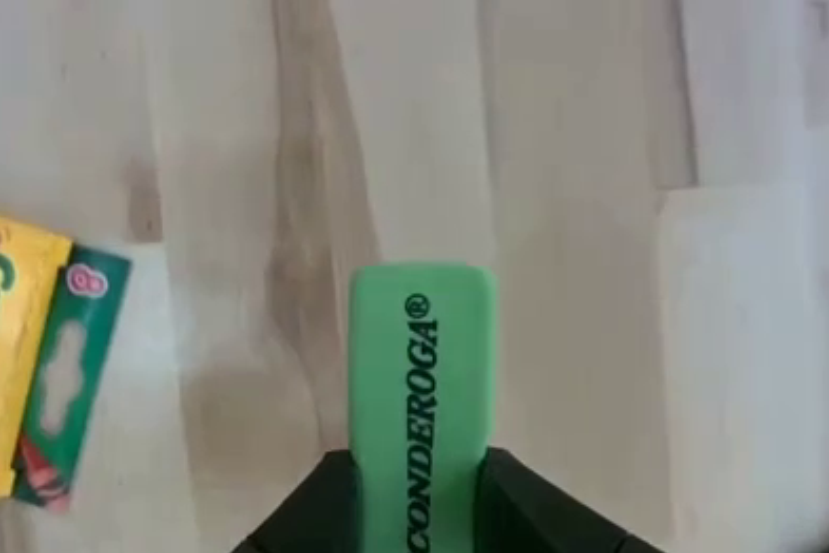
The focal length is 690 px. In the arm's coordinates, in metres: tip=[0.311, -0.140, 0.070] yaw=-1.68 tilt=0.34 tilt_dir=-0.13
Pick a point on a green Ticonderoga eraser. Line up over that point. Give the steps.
Green Ticonderoga eraser: pixel (416, 427)
Where the gripper would land: (426, 488)
Error right in the image ≈ -0.003 m
Error up in the image ≈ 0.011 m
Image right, in the arm's axes = (cos(yaw), sin(yaw)) = (cos(-1.68), sin(-1.68)) = (-0.109, -0.994)
Image up, in the arm's axes = (-sin(yaw), cos(yaw)) = (0.994, -0.109)
Move = error right × image right + error up × image up = -0.003 × (-0.109, -0.994) + 0.011 × (0.994, -0.109) = (0.011, 0.002) m
New position = tip + move = (0.311, -0.140) + (0.011, 0.002) = (0.322, -0.138) m
Distance to move = √(0.011² + 0.002²) = 0.011 m
Lined up before moving (within 0.02 m)? 0.011 < 0.02, so yes
